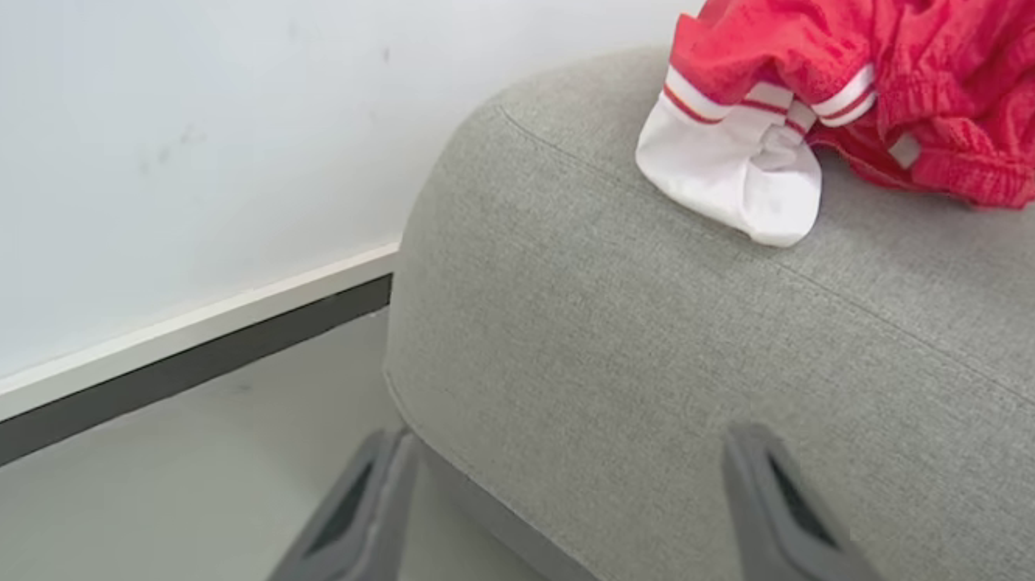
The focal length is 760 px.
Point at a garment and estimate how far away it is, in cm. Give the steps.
Pixel: (770, 76)
Edges: (677, 31), (852, 119)
Size in the image = √((852 - 677)² + (119 - 31)²) = 196 px
True size ≈ 9.3 cm
Distance = focal length · true size / size in the image = 760 · 9.3 / 196 = 36.1 cm
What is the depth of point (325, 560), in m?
0.082
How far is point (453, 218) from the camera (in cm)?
43.5
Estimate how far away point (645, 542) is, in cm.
41.7
